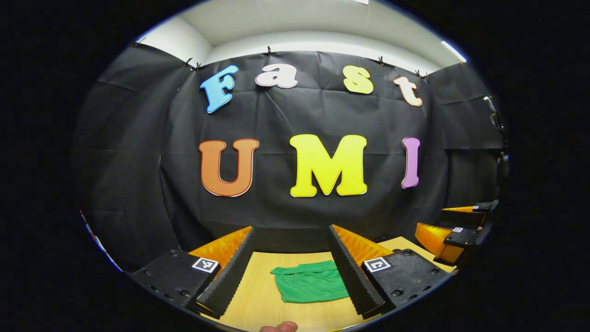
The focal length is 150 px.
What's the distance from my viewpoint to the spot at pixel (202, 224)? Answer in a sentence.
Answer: The distance from the camera to the spot at pixel (202, 224) is 0.588 metres.
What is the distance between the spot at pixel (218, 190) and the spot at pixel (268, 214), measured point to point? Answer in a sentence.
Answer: The spot at pixel (268, 214) lies at a distance from the spot at pixel (218, 190) of about 0.256 metres.
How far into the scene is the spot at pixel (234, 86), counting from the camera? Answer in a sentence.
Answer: The camera is separated from the spot at pixel (234, 86) by 0.610 metres.
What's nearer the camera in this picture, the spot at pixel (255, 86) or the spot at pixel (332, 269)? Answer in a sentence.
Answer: Checking the spot at pixel (255, 86) against the spot at pixel (332, 269), the one with less depth is the spot at pixel (332, 269).
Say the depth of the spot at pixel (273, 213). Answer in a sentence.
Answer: From where the picture was taken, the spot at pixel (273, 213) is about 0.590 metres away.
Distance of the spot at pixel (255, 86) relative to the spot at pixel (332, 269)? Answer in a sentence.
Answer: The 3D distance between the spot at pixel (332, 269) and the spot at pixel (255, 86) comes to 1.014 metres.
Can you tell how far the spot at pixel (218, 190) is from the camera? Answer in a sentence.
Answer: In this image, the depth of the spot at pixel (218, 190) is roughly 0.594 metres.
